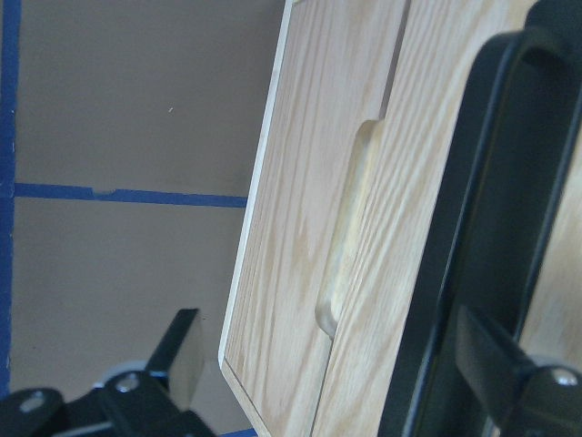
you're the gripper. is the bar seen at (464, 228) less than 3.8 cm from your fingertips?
no
